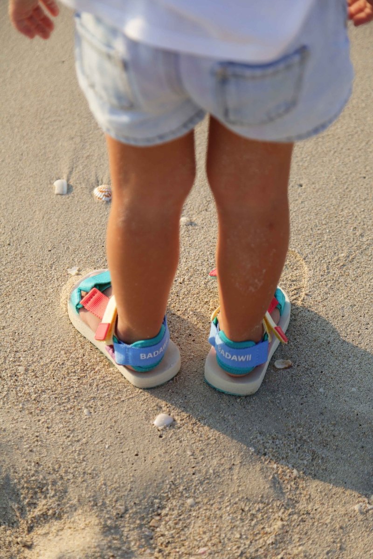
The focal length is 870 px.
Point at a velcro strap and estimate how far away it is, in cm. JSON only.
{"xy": [238, 353], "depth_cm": 86.3}
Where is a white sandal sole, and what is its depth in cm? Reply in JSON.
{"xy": [128, 374], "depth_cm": 89.0}
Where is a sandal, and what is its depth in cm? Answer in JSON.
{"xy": [120, 354], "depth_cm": 87.1}
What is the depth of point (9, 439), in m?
0.851
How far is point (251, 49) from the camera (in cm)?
62.2
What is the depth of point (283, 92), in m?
0.644
